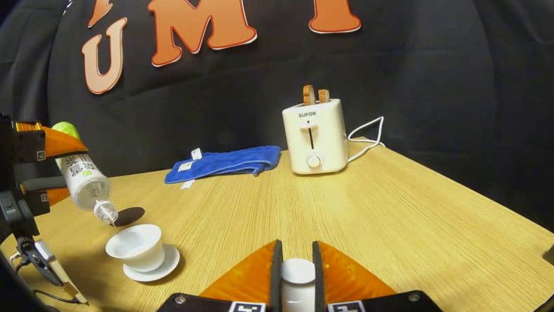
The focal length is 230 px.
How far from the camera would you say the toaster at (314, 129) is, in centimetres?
48.0
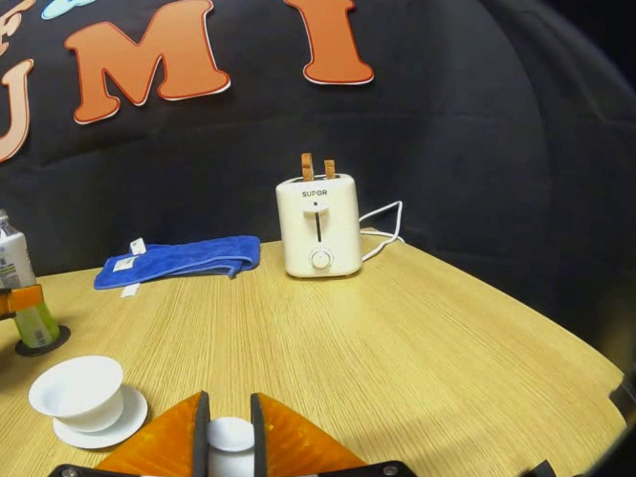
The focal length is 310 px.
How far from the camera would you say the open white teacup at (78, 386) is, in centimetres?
16.9
